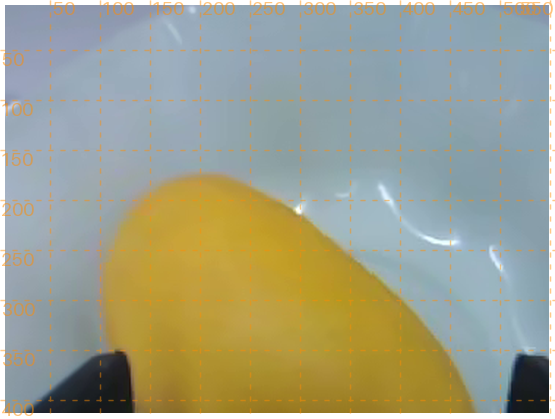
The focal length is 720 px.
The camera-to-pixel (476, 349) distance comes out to 211 millimeters.
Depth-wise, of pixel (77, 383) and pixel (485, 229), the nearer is pixel (77, 383).
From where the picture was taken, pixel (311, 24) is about 234 millimeters away.
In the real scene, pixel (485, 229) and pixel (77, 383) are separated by 158 millimeters, point to point.
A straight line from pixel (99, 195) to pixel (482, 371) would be 124 millimeters long.
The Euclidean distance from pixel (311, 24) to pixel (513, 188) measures 85 millimeters.
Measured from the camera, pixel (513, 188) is 232 millimeters away.
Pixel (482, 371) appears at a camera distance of 208 millimeters.
